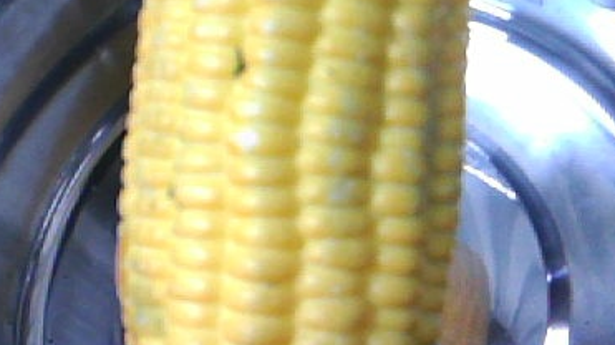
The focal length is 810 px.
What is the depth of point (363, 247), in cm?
9.1
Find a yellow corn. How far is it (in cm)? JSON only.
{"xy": [294, 145], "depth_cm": 9.0}
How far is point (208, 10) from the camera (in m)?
0.09
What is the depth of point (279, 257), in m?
0.09
